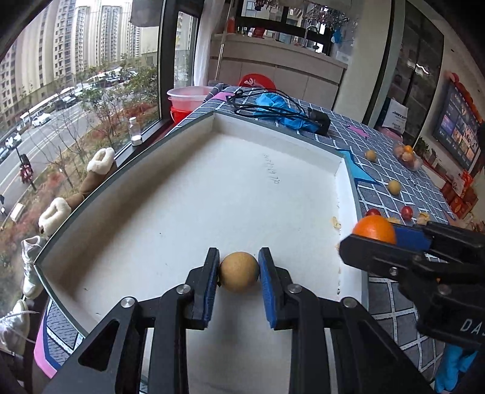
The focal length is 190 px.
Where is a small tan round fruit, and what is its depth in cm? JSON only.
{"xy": [239, 271], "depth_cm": 10.1}
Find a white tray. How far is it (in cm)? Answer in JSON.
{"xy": [127, 193], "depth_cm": 14.2}
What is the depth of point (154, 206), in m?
0.156
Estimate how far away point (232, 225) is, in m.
0.156
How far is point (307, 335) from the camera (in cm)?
5.1
